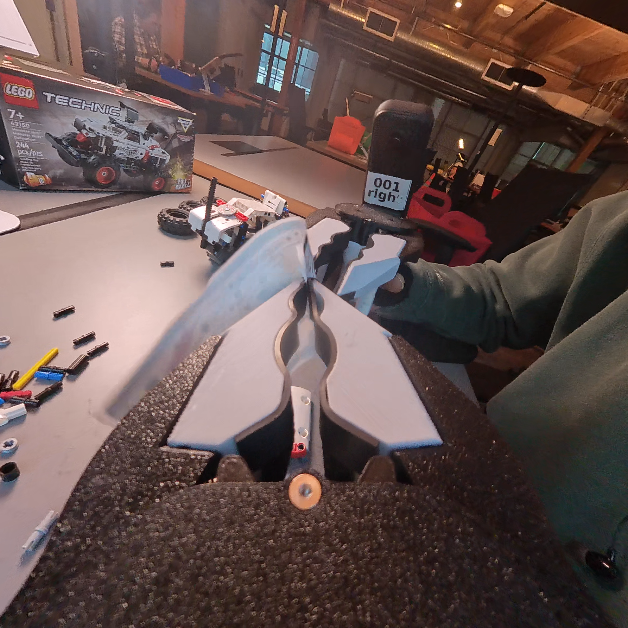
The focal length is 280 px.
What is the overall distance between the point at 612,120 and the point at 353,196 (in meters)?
6.85

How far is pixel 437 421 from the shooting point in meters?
0.07

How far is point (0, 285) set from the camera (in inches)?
10.14

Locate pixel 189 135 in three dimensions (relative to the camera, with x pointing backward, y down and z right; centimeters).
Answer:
(-52.1, -32.9, -22.8)

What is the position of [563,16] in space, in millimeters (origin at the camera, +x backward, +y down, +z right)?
(-3987, -4214, 3531)

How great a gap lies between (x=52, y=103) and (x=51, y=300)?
297 millimetres

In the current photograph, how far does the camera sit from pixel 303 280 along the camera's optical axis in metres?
0.13

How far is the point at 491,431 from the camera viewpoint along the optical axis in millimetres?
67

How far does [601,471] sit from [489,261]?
0.28 meters

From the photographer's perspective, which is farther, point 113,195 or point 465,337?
point 113,195

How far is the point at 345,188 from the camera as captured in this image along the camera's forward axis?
3.328 ft

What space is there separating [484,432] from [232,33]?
5580 mm

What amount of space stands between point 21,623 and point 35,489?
17.4 centimetres

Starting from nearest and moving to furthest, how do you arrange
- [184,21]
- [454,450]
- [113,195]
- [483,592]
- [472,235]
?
[483,592] → [454,450] → [113,195] → [472,235] → [184,21]

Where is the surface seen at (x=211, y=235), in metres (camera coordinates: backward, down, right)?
(-0.347, -0.097, -0.124)

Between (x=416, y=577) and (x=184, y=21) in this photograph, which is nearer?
(x=416, y=577)

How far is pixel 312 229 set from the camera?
0.674 feet

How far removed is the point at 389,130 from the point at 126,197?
18.24 inches

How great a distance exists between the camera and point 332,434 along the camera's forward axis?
73mm

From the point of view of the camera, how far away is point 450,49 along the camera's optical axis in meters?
4.88

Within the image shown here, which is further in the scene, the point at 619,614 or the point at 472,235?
the point at 472,235

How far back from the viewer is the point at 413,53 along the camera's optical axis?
4938 mm

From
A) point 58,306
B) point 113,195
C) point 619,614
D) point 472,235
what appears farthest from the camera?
point 472,235
